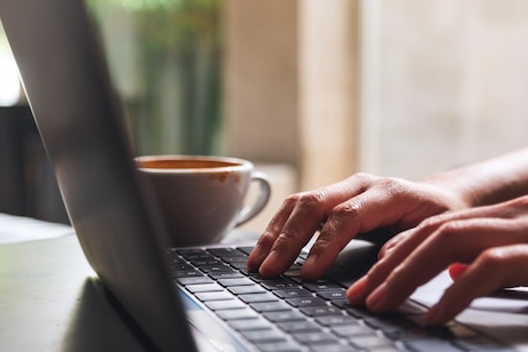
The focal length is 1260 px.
[request] For the laptop keyboard and the white coffee cup, which is farther from the camera?
[reply] white coffee cup
